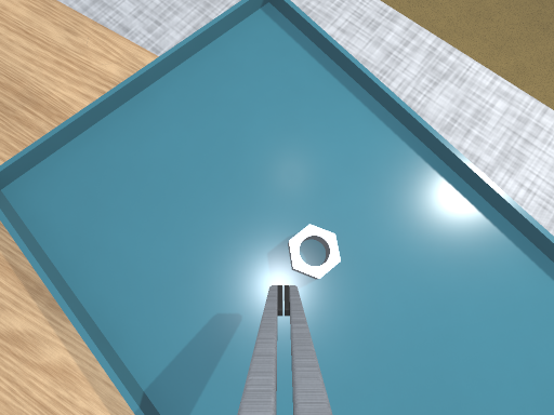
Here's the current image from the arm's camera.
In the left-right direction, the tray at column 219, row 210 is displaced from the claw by four centimetres to the left.
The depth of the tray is nineteen centimetres.
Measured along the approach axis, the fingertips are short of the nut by three centimetres.
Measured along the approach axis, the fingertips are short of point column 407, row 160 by eight centimetres.
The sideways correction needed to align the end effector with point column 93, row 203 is eleven centimetres to the left.
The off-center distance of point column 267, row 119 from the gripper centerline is one centimetre to the left.
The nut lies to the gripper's right.
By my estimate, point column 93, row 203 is nineteen centimetres from the camera.
